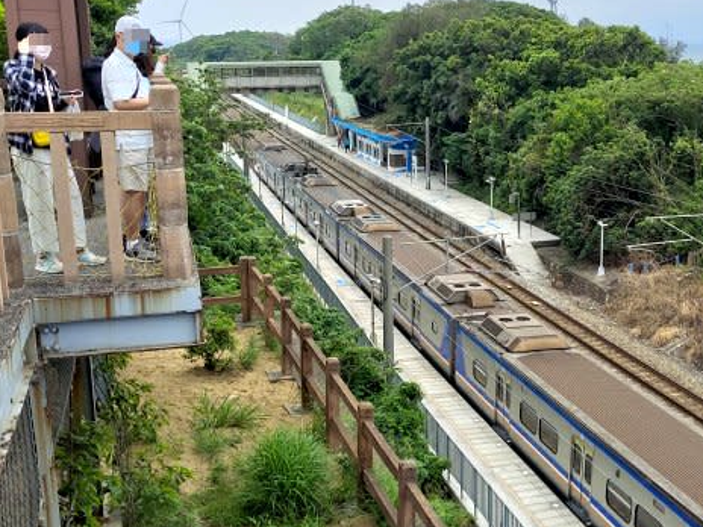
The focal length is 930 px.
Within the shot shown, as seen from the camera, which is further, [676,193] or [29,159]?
[676,193]

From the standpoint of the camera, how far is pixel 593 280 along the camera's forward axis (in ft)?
84.1

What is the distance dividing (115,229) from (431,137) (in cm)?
4235

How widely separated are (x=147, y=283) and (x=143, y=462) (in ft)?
11.6

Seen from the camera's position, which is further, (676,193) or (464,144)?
(464,144)

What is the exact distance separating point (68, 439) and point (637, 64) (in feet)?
116

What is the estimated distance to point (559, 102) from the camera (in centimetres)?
3436

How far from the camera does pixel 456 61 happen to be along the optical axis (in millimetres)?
44801

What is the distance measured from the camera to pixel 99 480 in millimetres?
6334

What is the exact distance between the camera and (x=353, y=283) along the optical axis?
90.2ft

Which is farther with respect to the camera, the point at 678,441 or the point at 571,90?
the point at 571,90

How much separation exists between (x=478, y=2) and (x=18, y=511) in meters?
60.7

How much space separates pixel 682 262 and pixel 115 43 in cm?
2204

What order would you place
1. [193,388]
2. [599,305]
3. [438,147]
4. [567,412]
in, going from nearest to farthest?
[193,388] → [567,412] → [599,305] → [438,147]

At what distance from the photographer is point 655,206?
85.0ft

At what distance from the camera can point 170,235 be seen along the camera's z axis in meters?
5.12

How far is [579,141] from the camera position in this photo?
29.6m

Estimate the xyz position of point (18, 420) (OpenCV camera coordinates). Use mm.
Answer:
(-1530, 726, 4413)

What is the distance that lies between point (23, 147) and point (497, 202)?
3167cm

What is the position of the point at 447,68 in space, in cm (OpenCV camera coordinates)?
(475, -955, 4530)

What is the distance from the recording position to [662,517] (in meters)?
10.6

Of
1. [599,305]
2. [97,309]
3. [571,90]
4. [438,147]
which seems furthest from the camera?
[438,147]

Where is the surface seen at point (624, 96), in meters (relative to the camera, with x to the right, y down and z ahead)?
(8.80, -5.39, 29.28)
